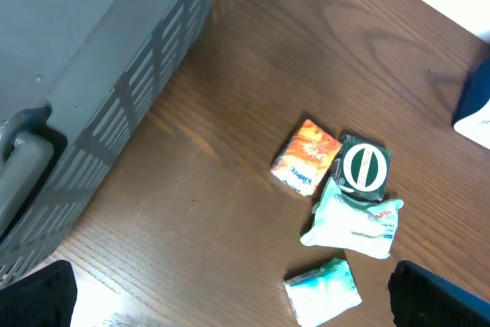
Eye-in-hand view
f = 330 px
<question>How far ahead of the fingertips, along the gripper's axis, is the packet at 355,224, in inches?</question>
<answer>9.0in forward.</answer>
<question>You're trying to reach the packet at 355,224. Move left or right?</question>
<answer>The answer is right.</answer>
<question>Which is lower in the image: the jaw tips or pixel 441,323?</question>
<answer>In the image, pixel 441,323 appears lower than the jaw tips.</answer>
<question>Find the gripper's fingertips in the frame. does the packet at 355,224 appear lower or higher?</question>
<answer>The packet at 355,224 is higher in the frame.</answer>
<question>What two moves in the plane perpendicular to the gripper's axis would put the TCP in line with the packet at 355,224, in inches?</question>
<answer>The gripper should go 5.5in right and 5.8in down.</answer>
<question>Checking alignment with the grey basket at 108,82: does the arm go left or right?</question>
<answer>Should be left.</answer>
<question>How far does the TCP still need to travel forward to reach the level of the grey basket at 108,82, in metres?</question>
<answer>The grey basket at 108,82 is 0.039m ahead.</answer>
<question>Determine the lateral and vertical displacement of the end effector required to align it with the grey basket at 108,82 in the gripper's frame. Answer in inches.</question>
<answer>It's 1.6in left and 1.9in up.</answer>
